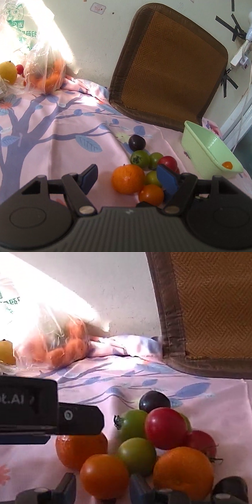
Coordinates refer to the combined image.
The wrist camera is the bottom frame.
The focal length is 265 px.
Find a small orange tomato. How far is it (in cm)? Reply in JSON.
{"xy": [104, 476], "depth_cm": 16.1}
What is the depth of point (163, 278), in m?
0.357
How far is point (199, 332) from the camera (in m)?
0.380
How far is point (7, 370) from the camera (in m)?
0.396
